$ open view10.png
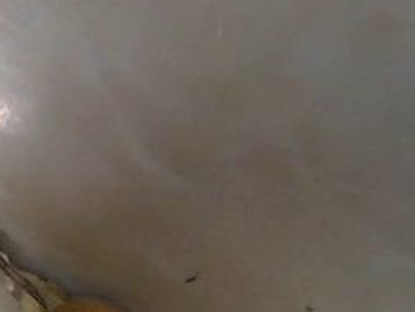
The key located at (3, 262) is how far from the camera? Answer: 3 inches.
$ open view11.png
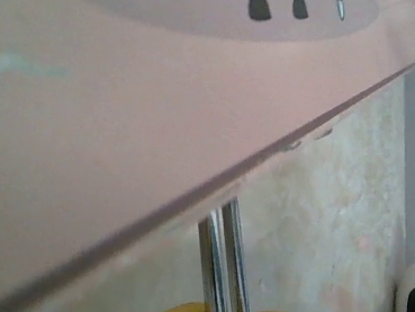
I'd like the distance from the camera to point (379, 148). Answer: 20 inches.
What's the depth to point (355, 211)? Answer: 16 inches.
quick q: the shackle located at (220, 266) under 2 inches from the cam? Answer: No.
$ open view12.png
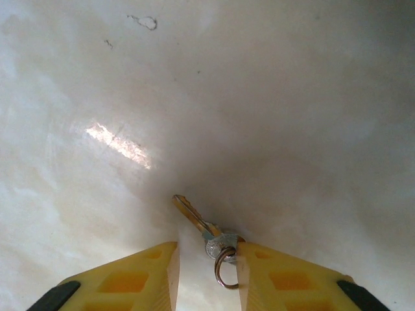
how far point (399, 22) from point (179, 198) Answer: 3 inches.
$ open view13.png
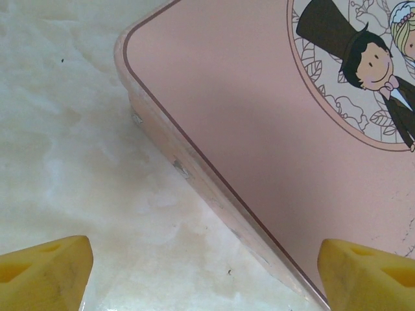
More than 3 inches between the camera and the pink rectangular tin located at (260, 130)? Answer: Yes.
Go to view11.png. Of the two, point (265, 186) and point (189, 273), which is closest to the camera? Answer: Point (189, 273).
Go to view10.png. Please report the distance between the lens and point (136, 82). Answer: 3 inches.
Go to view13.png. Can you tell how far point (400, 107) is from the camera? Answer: 5 inches.
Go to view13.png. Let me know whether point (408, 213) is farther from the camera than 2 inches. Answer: Yes.
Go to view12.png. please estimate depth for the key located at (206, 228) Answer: 4 inches.
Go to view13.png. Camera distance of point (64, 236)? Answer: 6 inches.
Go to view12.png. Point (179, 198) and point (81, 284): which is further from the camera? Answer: Point (179, 198).
